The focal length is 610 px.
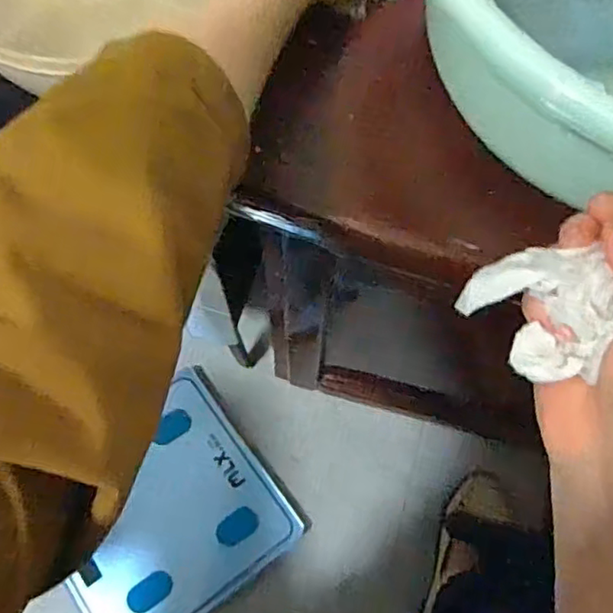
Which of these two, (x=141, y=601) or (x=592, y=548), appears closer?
(x=592, y=548)

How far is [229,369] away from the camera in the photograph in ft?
2.859

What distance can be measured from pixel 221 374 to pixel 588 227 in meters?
0.655

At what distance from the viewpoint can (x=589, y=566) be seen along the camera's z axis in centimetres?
26.0

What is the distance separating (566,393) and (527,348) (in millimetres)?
26

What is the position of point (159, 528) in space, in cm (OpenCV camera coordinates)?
(-18.9, 28.5, 78.0)

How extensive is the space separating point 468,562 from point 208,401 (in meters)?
0.390

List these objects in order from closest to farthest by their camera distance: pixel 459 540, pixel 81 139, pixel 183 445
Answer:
pixel 81 139, pixel 459 540, pixel 183 445

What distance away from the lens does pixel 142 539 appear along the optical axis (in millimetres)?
776

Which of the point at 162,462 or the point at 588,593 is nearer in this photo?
the point at 588,593

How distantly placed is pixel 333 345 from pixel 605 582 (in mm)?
636

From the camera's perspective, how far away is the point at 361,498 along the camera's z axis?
80.7cm

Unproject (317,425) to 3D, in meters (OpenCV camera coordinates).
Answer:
(0.015, 0.164, 0.839)

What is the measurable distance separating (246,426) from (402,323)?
262mm

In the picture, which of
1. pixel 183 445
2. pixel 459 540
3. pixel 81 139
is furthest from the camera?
pixel 183 445

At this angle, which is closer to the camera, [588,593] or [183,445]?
[588,593]

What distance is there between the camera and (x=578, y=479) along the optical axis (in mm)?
260

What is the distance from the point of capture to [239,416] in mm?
839

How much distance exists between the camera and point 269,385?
33.98 inches

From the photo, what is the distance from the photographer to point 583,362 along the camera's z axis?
0.880 feet

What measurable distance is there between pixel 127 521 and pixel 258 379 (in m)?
0.250

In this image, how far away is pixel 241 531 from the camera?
78.2 cm

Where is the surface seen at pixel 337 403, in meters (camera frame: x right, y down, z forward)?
(0.043, 0.135, 0.848)
